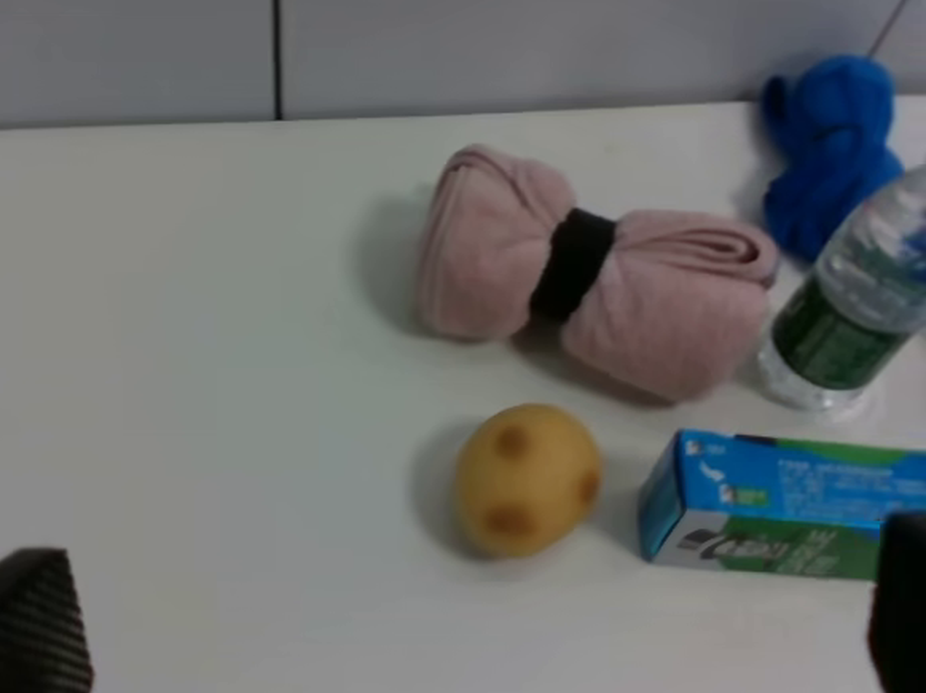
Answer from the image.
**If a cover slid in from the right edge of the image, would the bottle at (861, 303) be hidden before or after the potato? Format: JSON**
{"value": "before"}

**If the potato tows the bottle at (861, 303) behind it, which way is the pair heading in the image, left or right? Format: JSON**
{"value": "left"}

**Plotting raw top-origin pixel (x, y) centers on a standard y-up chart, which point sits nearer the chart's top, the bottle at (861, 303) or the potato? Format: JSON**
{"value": "the potato"}

